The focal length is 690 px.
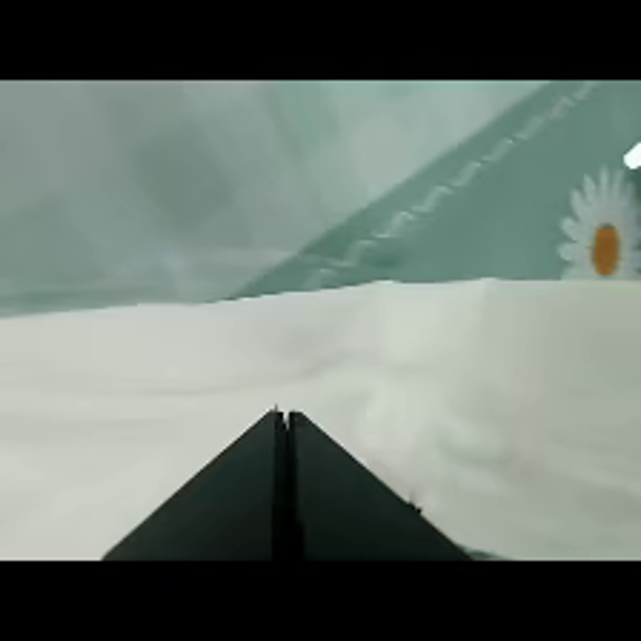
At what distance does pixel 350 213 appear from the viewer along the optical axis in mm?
383

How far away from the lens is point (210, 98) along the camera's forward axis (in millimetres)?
323

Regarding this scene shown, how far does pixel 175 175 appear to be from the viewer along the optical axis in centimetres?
32.0

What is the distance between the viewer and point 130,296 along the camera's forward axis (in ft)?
1.044

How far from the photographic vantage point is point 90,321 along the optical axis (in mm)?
308

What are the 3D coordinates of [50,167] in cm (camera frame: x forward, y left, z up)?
(28.7, 10.4, 6.9)

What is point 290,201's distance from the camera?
0.359 m

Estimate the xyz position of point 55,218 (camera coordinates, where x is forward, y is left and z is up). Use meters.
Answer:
(0.293, 0.104, 0.048)

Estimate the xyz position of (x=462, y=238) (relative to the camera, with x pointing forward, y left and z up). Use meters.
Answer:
(0.436, -0.103, 0.059)

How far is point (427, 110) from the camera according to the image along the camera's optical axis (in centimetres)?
40.4

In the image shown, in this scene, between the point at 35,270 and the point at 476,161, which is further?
the point at 476,161

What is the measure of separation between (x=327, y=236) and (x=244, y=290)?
0.059 meters

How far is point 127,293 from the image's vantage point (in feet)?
1.041

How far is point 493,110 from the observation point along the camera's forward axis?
0.436m

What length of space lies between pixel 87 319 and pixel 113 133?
8.3cm

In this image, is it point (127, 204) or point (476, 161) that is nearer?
point (127, 204)

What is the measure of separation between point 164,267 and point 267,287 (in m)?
0.059

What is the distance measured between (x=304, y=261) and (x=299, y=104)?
81mm

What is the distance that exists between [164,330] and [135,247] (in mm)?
41

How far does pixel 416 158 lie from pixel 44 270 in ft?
0.729

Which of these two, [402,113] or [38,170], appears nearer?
[38,170]
